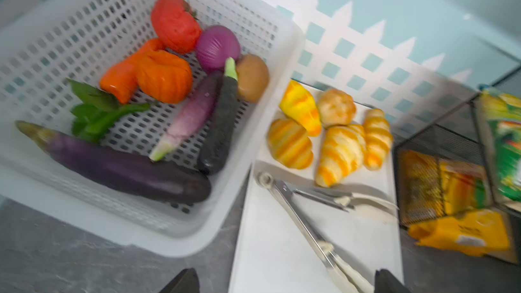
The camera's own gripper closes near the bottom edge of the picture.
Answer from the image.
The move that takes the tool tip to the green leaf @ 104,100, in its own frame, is two hundred twenty-nine millimetres to the left, twenty-eight millimetres up and two hundred twenty-one millimetres forward.
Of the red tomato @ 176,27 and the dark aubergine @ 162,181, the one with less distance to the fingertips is the dark aubergine.
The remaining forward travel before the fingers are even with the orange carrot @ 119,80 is two hundred forty-five millimetres.
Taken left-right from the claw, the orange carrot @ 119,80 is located two hundred nineteen millimetres to the left.
